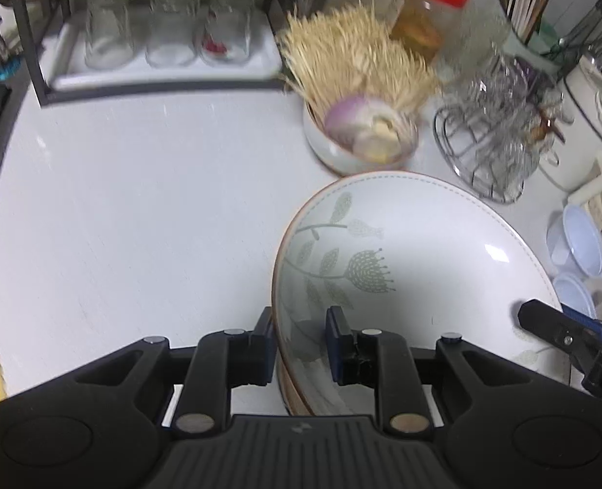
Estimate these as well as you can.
Q: How much distance separates the camera from the spot at pixel (522, 289)?
A) 32.5cm
B) 54.4cm
C) 19.4cm
A: C
Q: How much distance separates the camera from the spot at pixel (217, 118)?
A) 21.5cm
B) 13.1cm
C) 35.4cm
D) 8.0cm
A: C
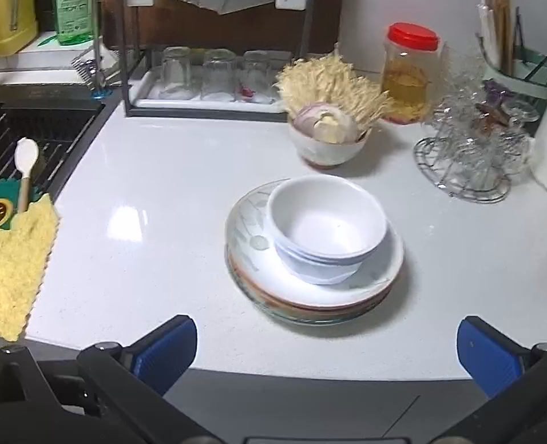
Q: How much distance separates the camera from the spot at pixel (72, 326)?
A) 39.1cm
B) 276.8cm
C) 75.1cm
D) 144.2cm
A: A
Q: How much distance separates the camera from the spot at pixel (35, 264)?
A) 44.0cm
B) 92.9cm
A: A
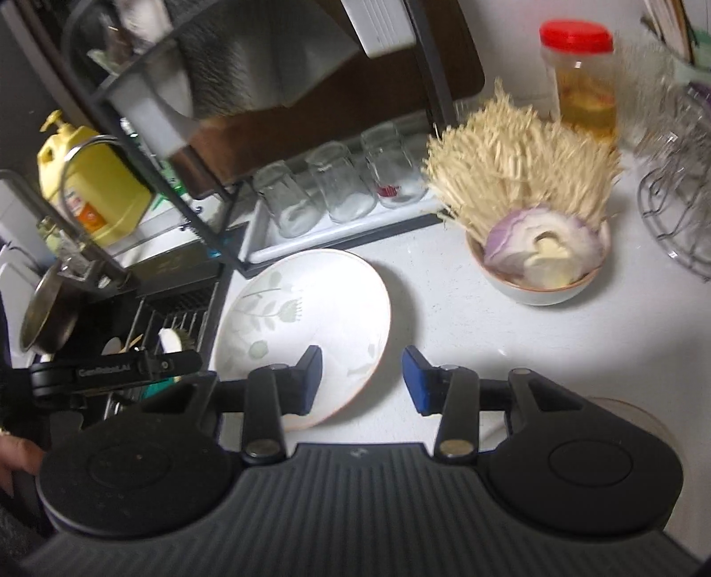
Q: How much distance separates the camera from the spot at pixel (546, 249)?
A) 10.5cm
B) 18.4cm
C) 56.5cm
D) 32.3cm
A: B
Q: How much distance separates the camera from the spot at pixel (236, 339)?
A) 47.3cm
B) 32.5cm
A: B
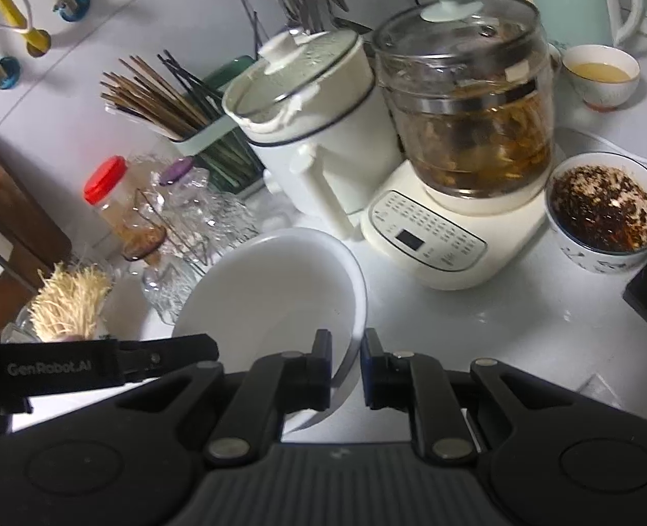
Q: How much distance separates the camera from the spot at pixel (547, 373)?
A) 26.5cm
B) 55.4cm
C) 12.7cm
D) 6.1cm
A: A
Q: How much distance separates the camera from the spot at pixel (271, 129)?
A) 18.5cm
B) 9.4cm
C) 36.3cm
A: C
